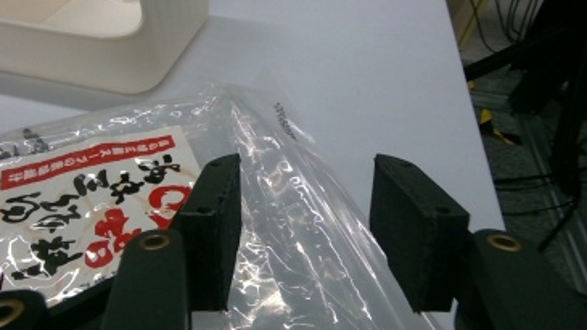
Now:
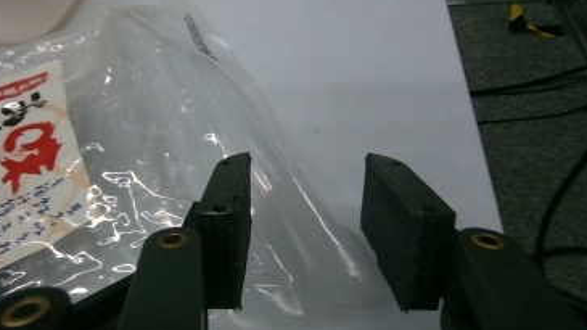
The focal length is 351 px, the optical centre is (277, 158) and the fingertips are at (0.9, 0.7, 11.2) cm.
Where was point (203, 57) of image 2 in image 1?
[289, 139]
